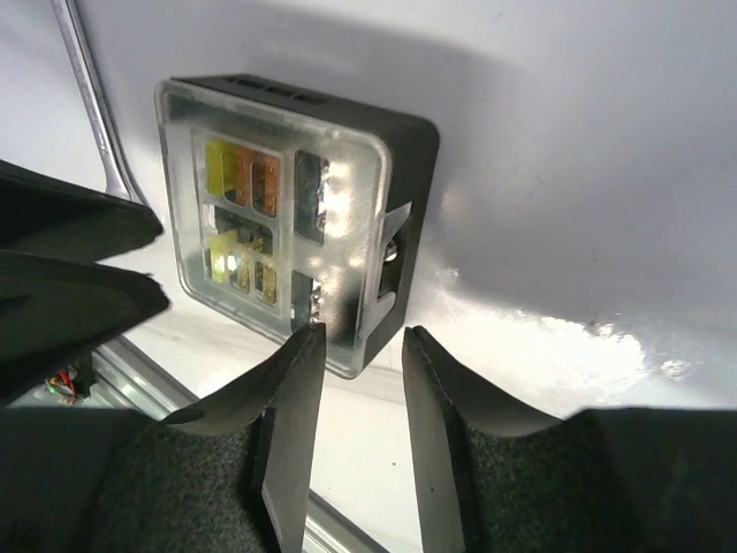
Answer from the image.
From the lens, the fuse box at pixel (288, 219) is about 14 cm away.
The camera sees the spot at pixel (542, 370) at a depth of 16 cm.
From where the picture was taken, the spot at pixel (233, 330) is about 25 cm away.
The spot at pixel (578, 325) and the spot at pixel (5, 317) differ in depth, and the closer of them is the spot at pixel (5, 317).
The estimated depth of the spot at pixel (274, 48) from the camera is 16 cm.
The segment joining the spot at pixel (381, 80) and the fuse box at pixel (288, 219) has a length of 5 cm.
